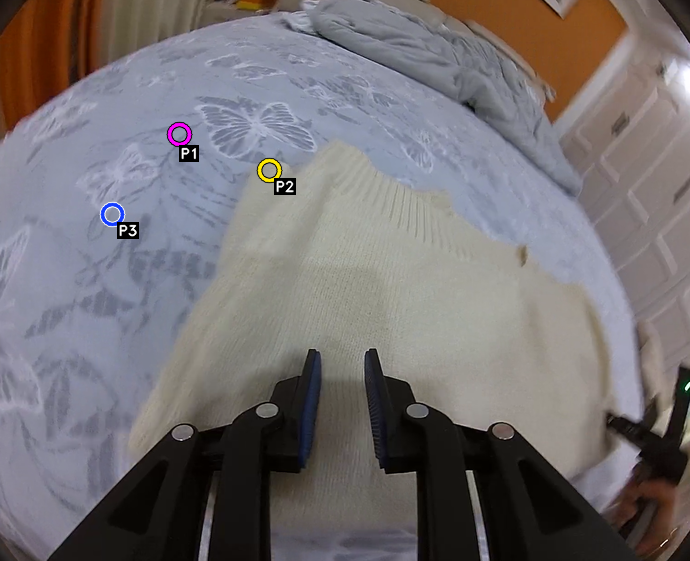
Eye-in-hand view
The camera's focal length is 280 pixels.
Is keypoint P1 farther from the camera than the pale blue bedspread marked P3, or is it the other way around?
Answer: Keypoint P1
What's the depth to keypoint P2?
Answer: 176 millimeters
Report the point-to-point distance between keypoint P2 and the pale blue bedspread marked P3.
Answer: 114 millimeters
